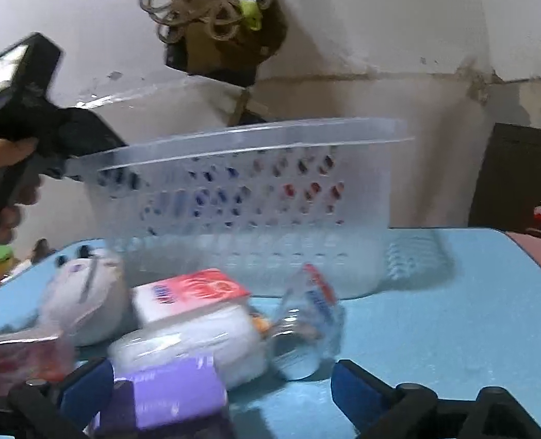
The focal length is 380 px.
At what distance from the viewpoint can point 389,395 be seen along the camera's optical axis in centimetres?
9.1

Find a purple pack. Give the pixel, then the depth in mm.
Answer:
(172, 397), 124 mm

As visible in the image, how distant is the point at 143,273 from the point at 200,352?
166mm

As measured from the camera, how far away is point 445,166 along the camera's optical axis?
1.147 m

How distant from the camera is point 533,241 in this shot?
2.355 feet

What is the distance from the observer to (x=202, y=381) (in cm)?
13.4

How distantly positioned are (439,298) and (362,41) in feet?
3.176

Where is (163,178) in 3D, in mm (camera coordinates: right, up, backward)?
(-78, 32, -276)

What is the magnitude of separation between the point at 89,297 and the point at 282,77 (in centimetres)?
93.0

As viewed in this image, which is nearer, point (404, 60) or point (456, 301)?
point (456, 301)

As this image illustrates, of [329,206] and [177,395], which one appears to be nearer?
[177,395]

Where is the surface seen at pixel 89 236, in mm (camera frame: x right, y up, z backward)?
(-523, -38, -1032)

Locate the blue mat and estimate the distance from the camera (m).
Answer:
[487,320], 0.229 m

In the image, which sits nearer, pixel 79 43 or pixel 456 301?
pixel 456 301

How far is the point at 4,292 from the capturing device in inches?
13.89

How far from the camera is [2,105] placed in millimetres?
208

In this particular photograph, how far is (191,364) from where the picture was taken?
14.2cm

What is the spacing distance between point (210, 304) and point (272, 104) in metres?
0.879

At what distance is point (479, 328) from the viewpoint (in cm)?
22.0
